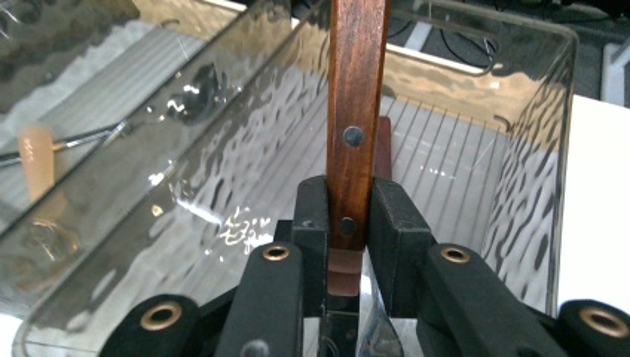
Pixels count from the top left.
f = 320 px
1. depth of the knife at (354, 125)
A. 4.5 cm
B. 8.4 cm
B. 8.4 cm
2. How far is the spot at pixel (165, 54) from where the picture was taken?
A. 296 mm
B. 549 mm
A. 296 mm
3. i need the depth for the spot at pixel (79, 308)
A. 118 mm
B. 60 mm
A. 118 mm
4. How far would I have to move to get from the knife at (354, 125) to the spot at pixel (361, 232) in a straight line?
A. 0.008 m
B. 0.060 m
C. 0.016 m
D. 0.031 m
D. 0.031 m
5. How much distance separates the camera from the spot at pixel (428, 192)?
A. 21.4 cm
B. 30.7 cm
A. 21.4 cm
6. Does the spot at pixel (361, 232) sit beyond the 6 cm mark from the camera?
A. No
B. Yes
B. Yes
